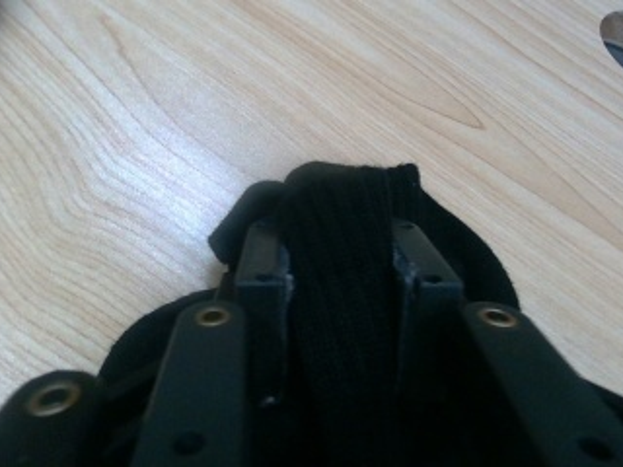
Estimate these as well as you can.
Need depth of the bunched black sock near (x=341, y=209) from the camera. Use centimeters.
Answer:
approximately 9.2 cm
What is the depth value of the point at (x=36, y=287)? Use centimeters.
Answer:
approximately 9.8 cm
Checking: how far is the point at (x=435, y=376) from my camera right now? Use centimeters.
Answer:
approximately 7.9 cm
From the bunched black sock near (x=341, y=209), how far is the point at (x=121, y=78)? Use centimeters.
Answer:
approximately 8.6 cm
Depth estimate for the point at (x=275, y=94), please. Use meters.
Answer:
approximately 0.139 m
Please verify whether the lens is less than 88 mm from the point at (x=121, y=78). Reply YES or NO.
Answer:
NO
